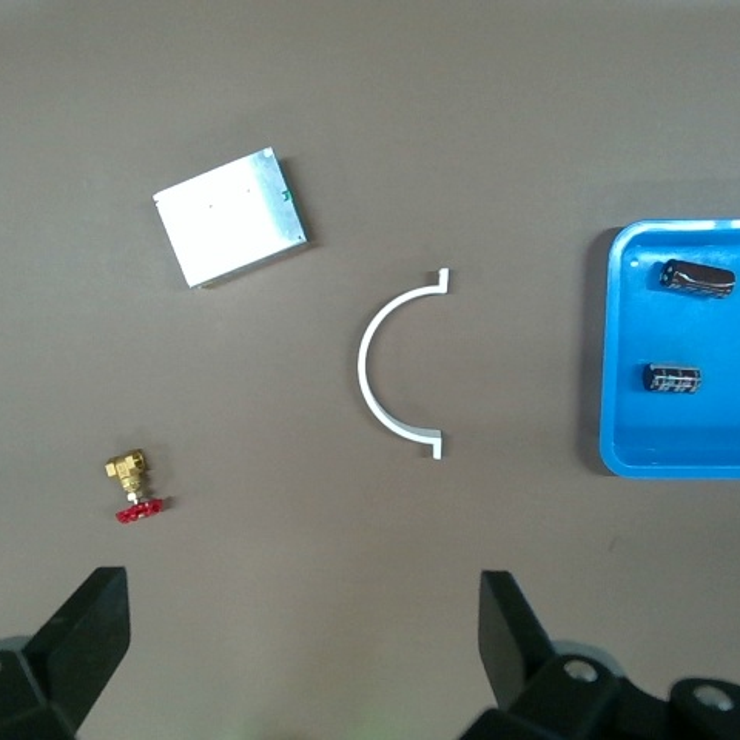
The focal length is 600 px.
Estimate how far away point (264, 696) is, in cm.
71.5
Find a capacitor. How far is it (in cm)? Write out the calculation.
Pixel: (680, 276)
Edge pixels: (662, 272), (732, 285)
Size in the image = sqrt((732 - 662)^2 + (285 - 272)^2) = 71 px
Actual size: about 6.9 cm
Distance = focal length * actual size / size in the image = 600 * 6.9 / 71 = 58.3 cm
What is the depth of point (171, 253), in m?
0.65
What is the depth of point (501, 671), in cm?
12.9
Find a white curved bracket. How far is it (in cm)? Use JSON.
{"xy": [420, 435], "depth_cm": 63.5}
